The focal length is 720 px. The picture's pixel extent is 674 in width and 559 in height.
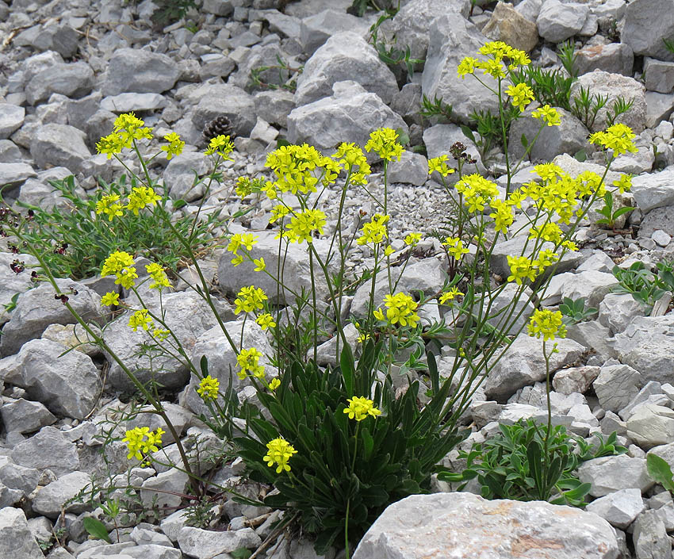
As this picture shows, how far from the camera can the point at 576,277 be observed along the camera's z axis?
138 inches

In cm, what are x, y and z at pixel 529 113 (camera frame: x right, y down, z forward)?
(126, -108, 474)

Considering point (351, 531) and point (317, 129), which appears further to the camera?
point (317, 129)

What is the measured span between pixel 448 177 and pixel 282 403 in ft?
8.08

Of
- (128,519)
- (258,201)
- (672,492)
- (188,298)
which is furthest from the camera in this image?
(258,201)

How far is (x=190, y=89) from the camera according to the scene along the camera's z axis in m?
6.07

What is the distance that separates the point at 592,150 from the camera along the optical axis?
451 cm

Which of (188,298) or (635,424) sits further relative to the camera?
(188,298)

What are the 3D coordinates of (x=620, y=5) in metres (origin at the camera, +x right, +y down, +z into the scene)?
(2.04, -1.97, 5.22)

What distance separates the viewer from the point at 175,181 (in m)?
5.06

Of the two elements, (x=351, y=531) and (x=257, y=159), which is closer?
(x=351, y=531)

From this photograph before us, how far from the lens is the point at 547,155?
4539mm

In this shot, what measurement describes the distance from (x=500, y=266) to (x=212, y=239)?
1680mm

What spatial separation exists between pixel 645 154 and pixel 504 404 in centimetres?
205

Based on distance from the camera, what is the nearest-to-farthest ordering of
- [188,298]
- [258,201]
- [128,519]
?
1. [128,519]
2. [188,298]
3. [258,201]

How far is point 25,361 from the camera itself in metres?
3.42

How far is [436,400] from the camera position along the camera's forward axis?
261 centimetres

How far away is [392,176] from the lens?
470 cm

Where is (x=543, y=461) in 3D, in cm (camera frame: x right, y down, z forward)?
(73, 64, 257)

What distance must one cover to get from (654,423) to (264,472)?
4.56ft

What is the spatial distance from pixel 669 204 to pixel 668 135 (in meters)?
0.85

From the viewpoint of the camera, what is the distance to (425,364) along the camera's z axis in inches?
125

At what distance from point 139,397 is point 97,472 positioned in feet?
1.60
